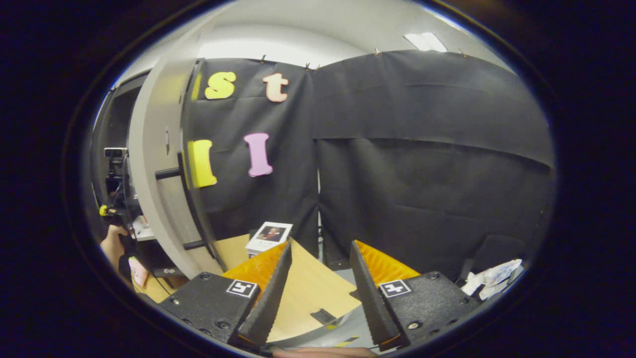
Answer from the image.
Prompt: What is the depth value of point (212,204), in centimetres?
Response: Point (212,204) sits about 83.9 centimetres away.

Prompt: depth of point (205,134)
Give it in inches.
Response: I'd say 29.3 inches.

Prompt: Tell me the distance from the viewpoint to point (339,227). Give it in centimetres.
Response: Estimated at 135.9 centimetres.

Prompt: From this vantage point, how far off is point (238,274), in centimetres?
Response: Somewhere near 8.7 centimetres.

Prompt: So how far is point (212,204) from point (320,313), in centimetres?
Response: About 85.0 centimetres.

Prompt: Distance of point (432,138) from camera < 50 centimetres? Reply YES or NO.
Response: NO.

